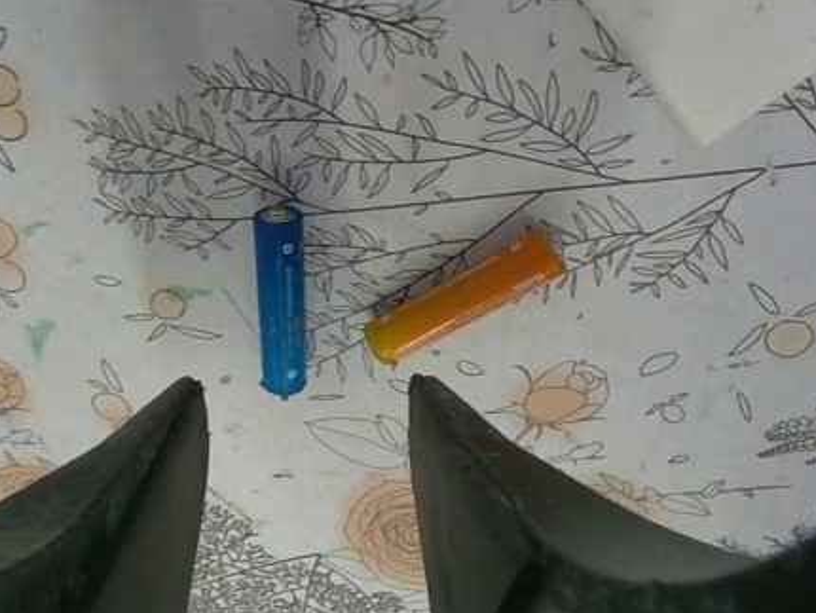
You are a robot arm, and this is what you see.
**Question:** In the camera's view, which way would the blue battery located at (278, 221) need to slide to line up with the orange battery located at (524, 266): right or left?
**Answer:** right

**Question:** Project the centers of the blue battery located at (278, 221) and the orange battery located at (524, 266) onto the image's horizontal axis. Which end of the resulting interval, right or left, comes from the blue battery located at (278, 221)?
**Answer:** left

